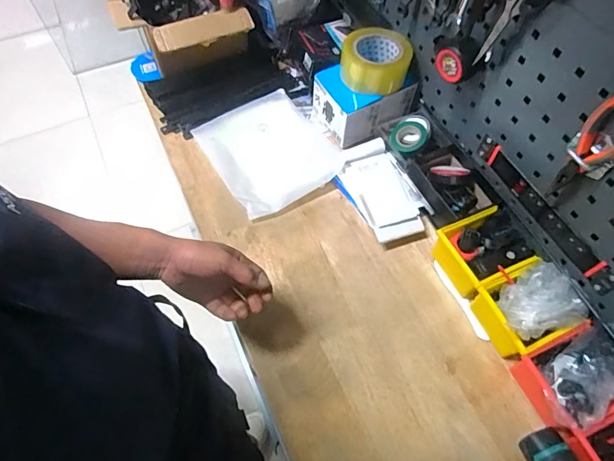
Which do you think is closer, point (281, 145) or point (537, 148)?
point (537, 148)

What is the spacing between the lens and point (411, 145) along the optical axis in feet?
2.454

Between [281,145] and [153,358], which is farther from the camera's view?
[281,145]

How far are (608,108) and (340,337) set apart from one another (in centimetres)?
44.1

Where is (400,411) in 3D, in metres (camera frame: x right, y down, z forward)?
(0.130, 0.253, 0.592)

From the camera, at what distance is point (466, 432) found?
0.582 metres

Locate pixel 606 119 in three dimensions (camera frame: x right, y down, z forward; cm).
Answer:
(33.7, -12.4, 48.4)

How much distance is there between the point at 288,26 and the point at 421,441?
784 mm

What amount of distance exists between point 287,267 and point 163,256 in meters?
0.241

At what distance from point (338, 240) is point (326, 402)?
0.851 ft

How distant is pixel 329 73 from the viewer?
769 mm

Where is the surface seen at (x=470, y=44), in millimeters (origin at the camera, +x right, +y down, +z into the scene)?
(230, -262, 601)

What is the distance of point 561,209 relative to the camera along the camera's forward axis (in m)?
0.590

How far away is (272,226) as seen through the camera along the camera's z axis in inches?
28.75

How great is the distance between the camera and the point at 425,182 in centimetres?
72.2

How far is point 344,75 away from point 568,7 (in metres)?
0.362

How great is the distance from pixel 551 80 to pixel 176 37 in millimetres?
616

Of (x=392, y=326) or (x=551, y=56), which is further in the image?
(x=392, y=326)

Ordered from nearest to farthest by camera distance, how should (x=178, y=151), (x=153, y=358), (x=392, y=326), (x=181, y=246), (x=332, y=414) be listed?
(x=153, y=358) → (x=181, y=246) → (x=332, y=414) → (x=392, y=326) → (x=178, y=151)

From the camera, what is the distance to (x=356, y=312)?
662 mm

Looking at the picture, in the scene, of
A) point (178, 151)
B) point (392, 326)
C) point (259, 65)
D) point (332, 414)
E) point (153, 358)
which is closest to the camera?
point (153, 358)

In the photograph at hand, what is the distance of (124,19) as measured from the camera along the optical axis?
0.761 meters

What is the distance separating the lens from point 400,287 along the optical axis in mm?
686
